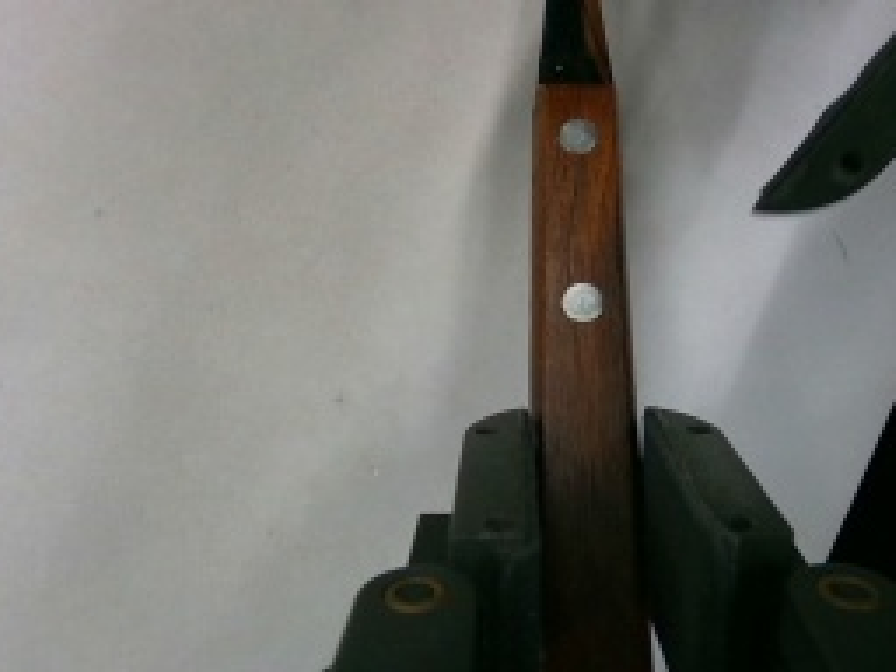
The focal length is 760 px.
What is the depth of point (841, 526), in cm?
13.1
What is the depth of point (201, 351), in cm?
13.5
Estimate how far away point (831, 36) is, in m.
0.14
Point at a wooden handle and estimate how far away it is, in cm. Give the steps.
Pixel: (593, 617)
Endpoints: (541, 426), (632, 424)
Size in the image = sqrt((632 - 541)^2 + (426 - 424)^2) = 91 px
Real size: about 1.1 cm
Distance from the camera = focal length * real size / size in the image = 760 * 1.1 / 91 = 9.2 cm
